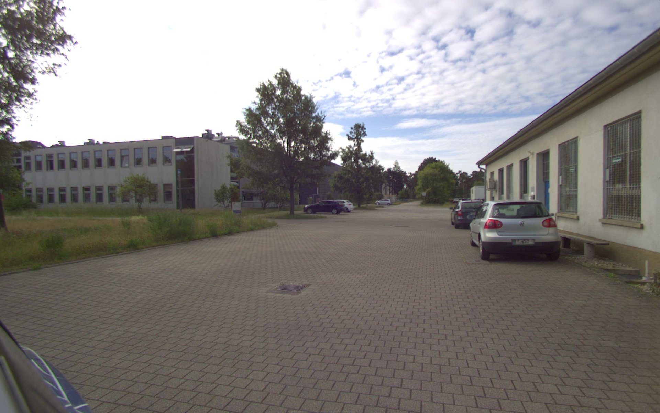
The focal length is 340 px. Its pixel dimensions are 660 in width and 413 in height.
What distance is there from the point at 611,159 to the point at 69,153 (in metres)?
50.0

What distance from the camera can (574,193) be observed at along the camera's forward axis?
34.3 ft

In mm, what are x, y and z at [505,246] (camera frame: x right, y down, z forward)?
(4267, 959, 8124)

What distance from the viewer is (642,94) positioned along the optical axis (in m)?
6.91

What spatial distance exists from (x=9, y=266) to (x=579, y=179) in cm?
1457

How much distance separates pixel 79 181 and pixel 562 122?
47189 mm

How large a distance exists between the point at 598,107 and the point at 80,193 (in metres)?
48.0

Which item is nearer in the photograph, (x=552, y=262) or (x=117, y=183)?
(x=552, y=262)

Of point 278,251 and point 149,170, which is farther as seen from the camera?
point 149,170

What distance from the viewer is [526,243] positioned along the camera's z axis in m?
7.85

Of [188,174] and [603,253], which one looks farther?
[188,174]

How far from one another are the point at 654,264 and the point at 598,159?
3.15m

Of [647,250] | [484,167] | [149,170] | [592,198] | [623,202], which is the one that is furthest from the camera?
[149,170]

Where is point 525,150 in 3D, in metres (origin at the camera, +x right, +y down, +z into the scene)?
(9.04, -2.39, 15.45)

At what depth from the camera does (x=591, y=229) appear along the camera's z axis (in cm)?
928

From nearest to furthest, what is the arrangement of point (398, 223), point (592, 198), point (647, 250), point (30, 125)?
point (647, 250)
point (592, 198)
point (30, 125)
point (398, 223)

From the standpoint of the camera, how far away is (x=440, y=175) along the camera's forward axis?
79.9 metres

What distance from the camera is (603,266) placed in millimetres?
6979

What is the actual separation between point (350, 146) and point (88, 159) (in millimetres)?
36346

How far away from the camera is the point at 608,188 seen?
27.5 feet

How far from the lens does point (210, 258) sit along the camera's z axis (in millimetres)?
9157

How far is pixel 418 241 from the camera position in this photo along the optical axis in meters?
12.4

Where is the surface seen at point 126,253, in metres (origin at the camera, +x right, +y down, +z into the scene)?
(-5.60, 1.31, 9.68)
